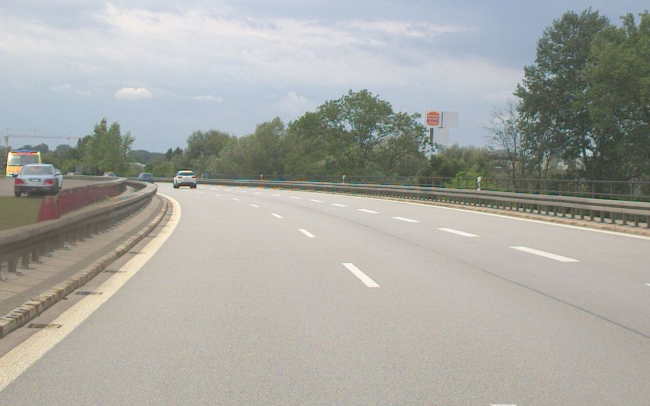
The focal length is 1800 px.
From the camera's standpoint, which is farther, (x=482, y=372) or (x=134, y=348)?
(x=134, y=348)

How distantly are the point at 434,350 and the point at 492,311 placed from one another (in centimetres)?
391

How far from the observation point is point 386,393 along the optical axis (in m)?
12.1

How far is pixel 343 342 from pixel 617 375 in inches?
129

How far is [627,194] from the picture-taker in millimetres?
53163

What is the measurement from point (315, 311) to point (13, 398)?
729 cm

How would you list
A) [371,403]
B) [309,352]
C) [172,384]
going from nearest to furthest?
[371,403] < [172,384] < [309,352]

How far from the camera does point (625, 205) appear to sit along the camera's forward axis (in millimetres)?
47889

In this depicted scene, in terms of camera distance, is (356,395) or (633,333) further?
(633,333)

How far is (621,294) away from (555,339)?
570 cm

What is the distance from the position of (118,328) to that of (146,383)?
4.48 m

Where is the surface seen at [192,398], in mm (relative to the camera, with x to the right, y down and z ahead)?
(-870, 1273, 11791)

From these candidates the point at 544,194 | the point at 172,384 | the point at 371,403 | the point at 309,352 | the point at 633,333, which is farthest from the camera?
the point at 544,194

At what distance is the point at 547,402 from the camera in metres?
11.5

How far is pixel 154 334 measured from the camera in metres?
16.3

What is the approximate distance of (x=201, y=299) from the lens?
20.5 metres

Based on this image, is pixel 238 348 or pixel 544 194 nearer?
pixel 238 348

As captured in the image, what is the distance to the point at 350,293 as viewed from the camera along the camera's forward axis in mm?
21542

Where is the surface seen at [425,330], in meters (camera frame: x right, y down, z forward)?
(0.94, 1.18, 16.77)

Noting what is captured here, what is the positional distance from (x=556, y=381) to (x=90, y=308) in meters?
7.97

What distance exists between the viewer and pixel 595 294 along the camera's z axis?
2138cm

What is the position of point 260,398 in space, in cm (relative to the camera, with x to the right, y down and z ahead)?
(-42, 128, 1182)

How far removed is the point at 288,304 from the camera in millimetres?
19647
